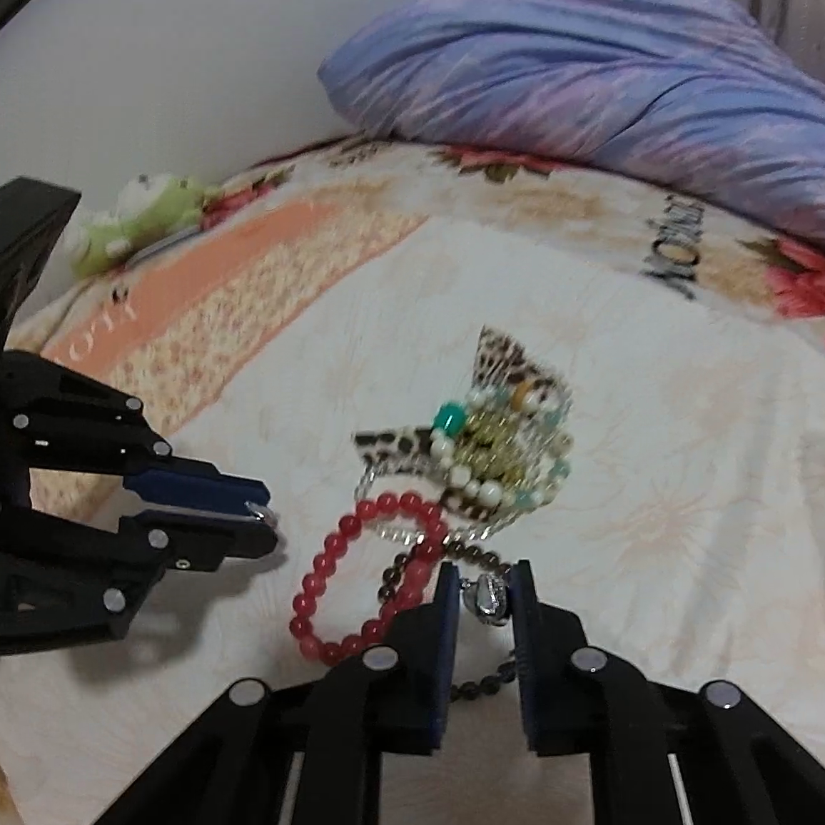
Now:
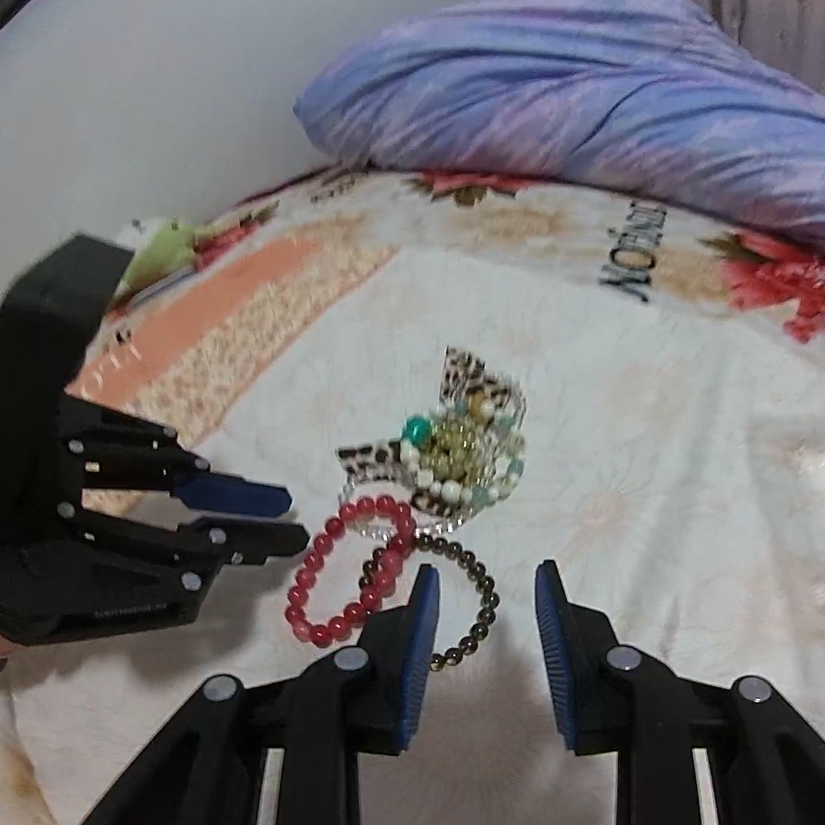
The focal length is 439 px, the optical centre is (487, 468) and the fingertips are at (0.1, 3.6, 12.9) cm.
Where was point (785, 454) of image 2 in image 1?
out of view
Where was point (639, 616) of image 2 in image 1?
[692, 643]
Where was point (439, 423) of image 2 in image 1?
[476, 413]
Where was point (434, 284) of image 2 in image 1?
[467, 258]
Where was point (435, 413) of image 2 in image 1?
[472, 401]
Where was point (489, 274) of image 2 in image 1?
[528, 252]
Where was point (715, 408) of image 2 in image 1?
[770, 421]
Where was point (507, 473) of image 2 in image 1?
[551, 476]
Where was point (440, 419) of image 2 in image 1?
[477, 409]
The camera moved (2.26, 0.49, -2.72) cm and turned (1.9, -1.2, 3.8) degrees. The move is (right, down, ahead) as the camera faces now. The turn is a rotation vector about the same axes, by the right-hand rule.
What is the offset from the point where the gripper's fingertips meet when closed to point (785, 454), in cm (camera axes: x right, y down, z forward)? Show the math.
Match in image 1: out of view, so can't triangulate
Depth ≈ 20.1 cm
Right of the camera ≈ 16.4 cm
Down from the camera ≈ -0.8 cm
From the fingertips = (right, down, depth) − fingertips = (16.4, -0.8, 20.1) − (0.1, 3.6, 12.9) = (16.3, -4.4, 7.2) cm
Is that point where the fingertips would close? no
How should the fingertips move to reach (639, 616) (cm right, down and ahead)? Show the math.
Match in image 1: (692, 643)
Lens distortion: too large to triangulate
Depth ≈ 16.6 cm
Right of the camera ≈ 6.3 cm
Down from the camera ≈ 6.1 cm
From the fingertips = (right, down, depth) − fingertips = (6.3, 6.1, 16.6) − (0.1, 3.6, 12.9) = (6.2, 2.5, 3.7) cm
Is that point where the fingertips would close? no
